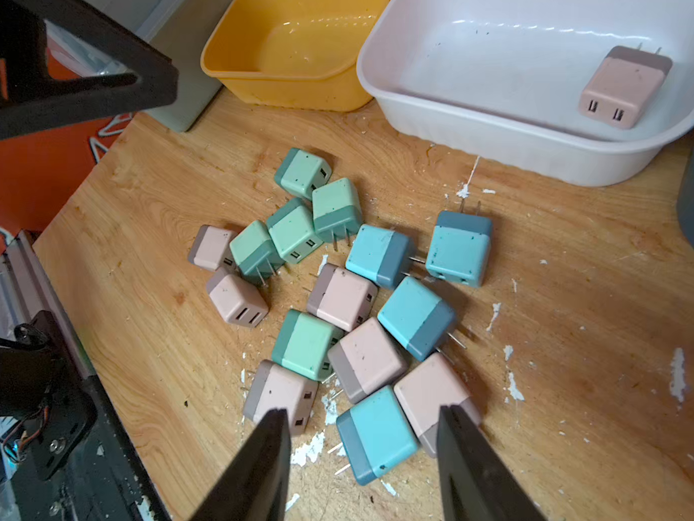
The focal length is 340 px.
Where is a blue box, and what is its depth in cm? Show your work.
Pixel: (378, 437)
Edges: (345, 449), (406, 420)
Size in the image = √((406 − 345)² + (449 − 420)²) = 68 px
Physical size ≈ 4.5 cm
Depth = focal length × physical size ÷ size in the image = 340 × 4.5 ÷ 68 = 22.5 cm
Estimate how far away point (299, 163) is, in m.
0.34
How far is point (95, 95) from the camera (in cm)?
13.2
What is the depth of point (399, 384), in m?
0.23
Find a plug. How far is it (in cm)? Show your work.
Pixel: (622, 87)
Edges: (598, 68), (649, 102)
Size in the image = √((649 − 598)² + (102 − 68)²) = 61 px
Physical size ≈ 4.2 cm
Depth = focal length × physical size ÷ size in the image = 340 × 4.2 ÷ 61 = 23.4 cm
